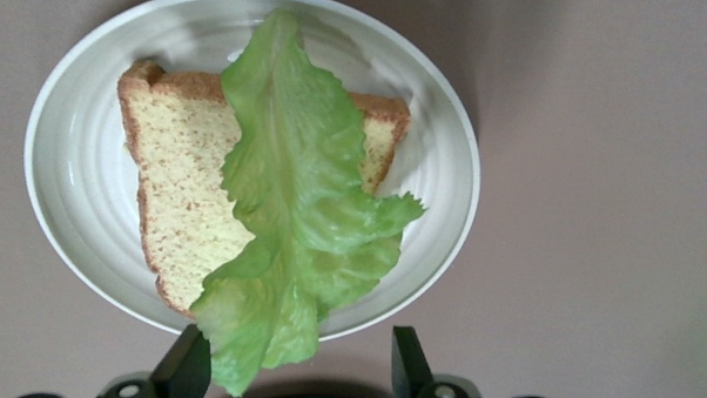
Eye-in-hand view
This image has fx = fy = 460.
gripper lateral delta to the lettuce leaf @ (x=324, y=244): right by 8 millimetres
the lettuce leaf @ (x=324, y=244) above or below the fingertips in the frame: above
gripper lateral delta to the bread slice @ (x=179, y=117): left by 50 millimetres
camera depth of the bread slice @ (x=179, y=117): 179 millimetres
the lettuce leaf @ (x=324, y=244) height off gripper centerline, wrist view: up by 40 millimetres
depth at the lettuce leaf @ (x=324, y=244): 151 millimetres
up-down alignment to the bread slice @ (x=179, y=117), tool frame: up by 83 millimetres
